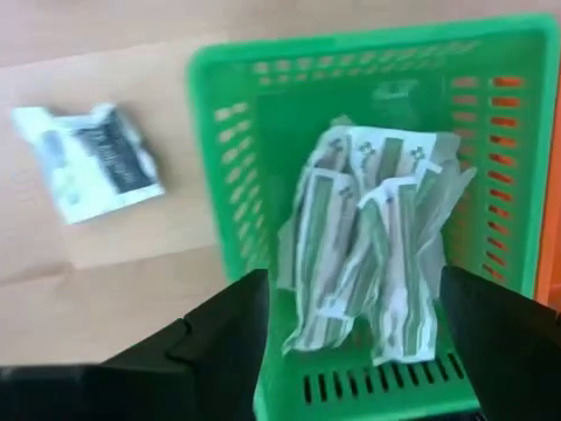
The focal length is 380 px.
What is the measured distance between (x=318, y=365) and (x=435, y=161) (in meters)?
0.109

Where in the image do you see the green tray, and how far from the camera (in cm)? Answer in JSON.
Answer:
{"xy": [233, 176], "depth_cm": 13.3}

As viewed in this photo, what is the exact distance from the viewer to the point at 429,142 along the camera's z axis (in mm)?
133

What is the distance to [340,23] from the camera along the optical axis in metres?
0.156

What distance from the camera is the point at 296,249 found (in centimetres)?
16.5

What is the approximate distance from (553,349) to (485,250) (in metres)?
0.105

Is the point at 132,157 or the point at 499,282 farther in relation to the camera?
the point at 132,157

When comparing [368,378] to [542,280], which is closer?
[542,280]

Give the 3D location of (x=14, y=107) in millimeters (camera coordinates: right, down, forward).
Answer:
(-109, -43, 167)

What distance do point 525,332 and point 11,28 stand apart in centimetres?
19.8

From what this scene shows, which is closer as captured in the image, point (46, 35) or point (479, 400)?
point (479, 400)

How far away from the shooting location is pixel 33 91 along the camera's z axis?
0.541 ft

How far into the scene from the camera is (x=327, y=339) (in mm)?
171

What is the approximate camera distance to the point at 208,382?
65 mm

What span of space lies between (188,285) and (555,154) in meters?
0.168

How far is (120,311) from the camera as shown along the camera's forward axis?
20.0 centimetres

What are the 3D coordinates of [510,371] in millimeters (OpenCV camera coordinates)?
(45, 31, 69)

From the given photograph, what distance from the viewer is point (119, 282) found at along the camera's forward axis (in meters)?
0.194
